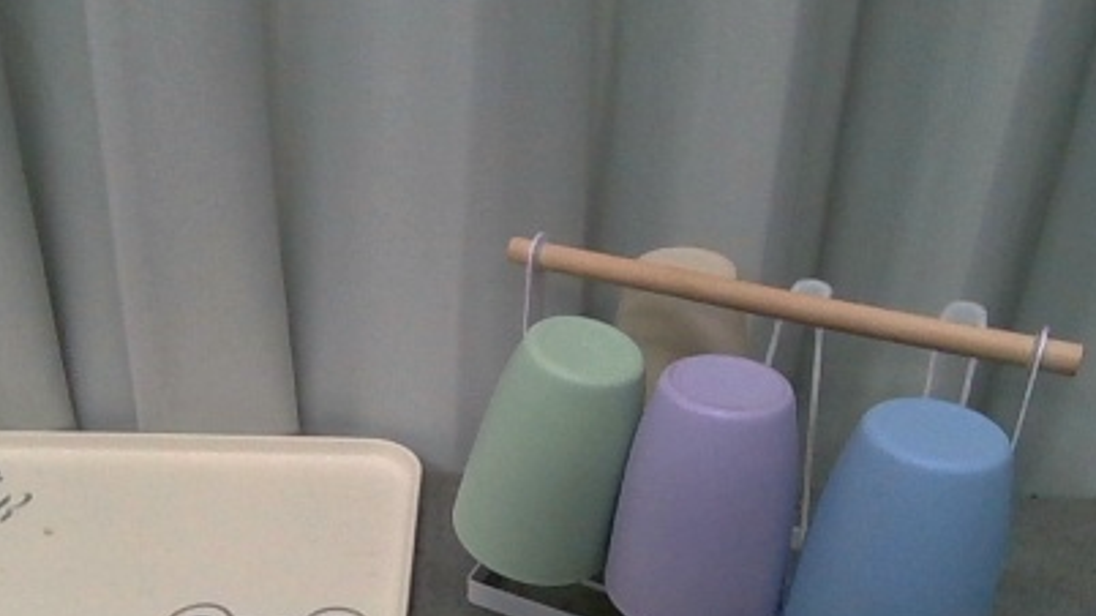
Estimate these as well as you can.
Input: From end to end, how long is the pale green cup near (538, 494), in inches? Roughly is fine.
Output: 5 inches.
